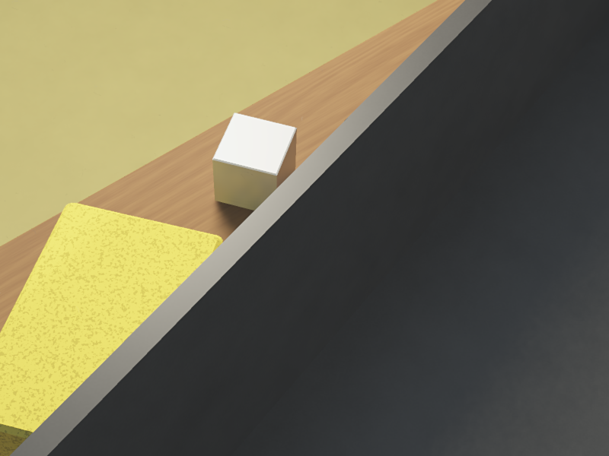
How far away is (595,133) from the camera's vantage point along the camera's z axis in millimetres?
519

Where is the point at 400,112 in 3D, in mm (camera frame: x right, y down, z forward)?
(33, -40, 377)

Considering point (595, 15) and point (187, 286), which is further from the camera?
point (595, 15)

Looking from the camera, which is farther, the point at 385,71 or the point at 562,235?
the point at 385,71

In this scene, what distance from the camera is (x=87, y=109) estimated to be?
134.8 cm

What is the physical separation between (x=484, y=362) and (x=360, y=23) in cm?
106.5

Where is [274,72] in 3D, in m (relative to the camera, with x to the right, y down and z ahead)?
(-0.038, -0.197, 1.396)

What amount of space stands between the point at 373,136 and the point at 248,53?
1.070 m

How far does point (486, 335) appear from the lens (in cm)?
44.9

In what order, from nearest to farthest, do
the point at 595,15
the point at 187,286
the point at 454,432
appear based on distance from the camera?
the point at 187,286, the point at 454,432, the point at 595,15

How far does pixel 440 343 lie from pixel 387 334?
2.2 centimetres

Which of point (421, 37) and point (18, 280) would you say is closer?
point (18, 280)

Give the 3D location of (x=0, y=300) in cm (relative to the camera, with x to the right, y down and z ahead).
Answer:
(-12.6, 3.0, 45.6)

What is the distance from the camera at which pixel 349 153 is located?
0.357m

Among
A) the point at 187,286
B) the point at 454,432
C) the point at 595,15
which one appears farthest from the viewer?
the point at 595,15

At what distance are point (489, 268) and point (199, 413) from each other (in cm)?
16.2

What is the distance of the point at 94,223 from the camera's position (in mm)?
431

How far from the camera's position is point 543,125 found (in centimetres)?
52.1

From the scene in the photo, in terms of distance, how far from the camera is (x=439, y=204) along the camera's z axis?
18.85 inches

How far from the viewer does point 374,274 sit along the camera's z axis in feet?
1.476

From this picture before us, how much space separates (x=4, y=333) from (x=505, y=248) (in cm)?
21.2

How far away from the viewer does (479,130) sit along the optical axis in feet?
1.551

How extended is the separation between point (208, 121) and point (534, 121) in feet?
2.800
